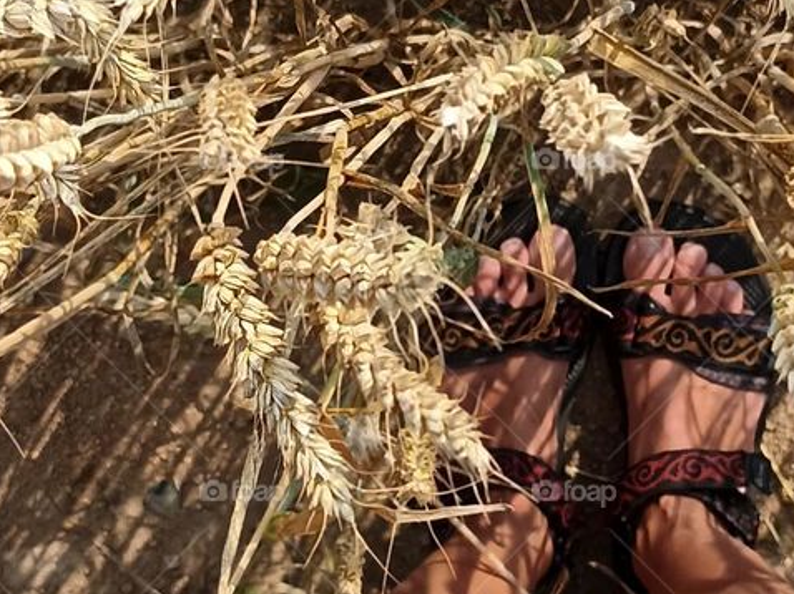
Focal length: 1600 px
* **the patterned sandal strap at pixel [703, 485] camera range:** 79.1 cm.
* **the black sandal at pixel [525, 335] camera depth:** 81.2 cm.
